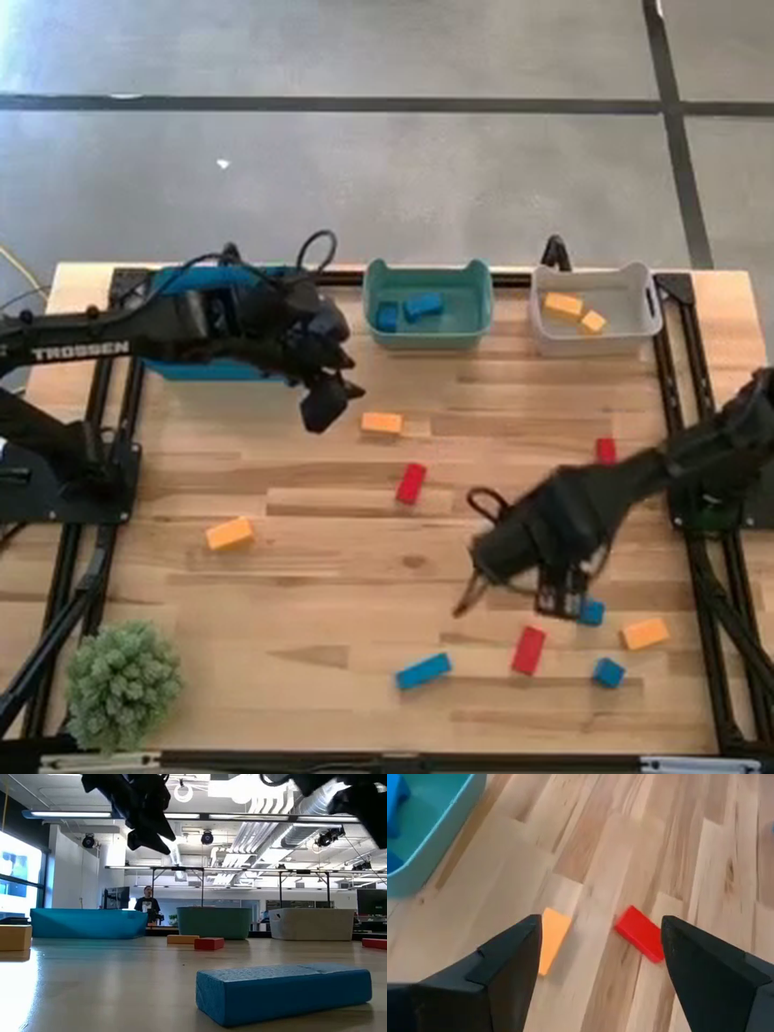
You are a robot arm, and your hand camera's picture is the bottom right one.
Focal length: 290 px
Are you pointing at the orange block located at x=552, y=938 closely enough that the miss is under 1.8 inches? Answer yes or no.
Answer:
no
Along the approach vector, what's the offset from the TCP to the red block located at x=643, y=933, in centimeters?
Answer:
16.7 centimeters
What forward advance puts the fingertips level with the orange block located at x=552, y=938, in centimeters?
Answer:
14.3 centimeters
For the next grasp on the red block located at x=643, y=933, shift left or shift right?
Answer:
right
